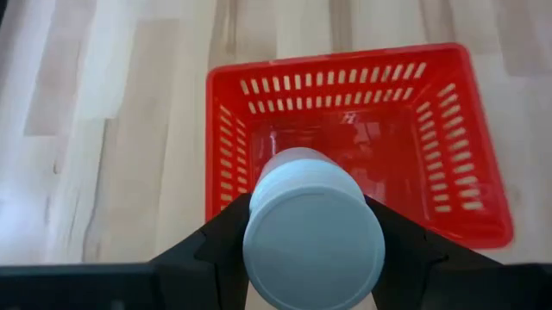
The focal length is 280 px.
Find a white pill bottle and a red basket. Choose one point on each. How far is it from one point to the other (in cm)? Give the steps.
White pill bottle: pixel (312, 232), depth ~ 7.3 cm
Red basket: pixel (448, 155), depth ~ 17.6 cm
Gap across the image ~ 10.1 cm
Depth gap = 17.6 - 7.3 = 10.3 cm
Total distance = sqrt(gap across the image**2 + depth gap**2) = sqrt(10.1**2 + 10.3**2) = 14.4 cm
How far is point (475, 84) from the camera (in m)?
0.156
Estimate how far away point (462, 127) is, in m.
0.163
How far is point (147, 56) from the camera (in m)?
0.249
